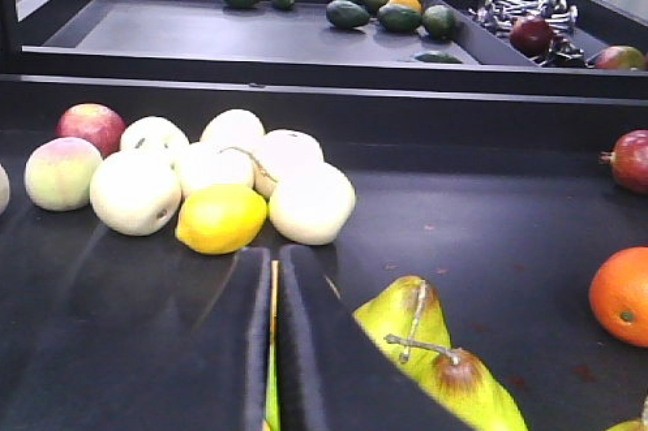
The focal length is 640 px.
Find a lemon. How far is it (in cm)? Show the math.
Pixel: (223, 216)
Endpoints: (179, 219), (265, 219)
Span in pixels = 265 - 179 = 86 px
Actual span: about 8.2 cm
Distance from the camera = focal length * actual span / span in pixels = 640 * 8.2 / 86 = 61.0 cm
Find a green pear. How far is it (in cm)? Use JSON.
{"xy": [406, 310], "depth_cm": 43.2}
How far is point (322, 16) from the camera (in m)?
1.479
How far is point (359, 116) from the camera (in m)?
0.844
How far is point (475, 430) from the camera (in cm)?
6.4
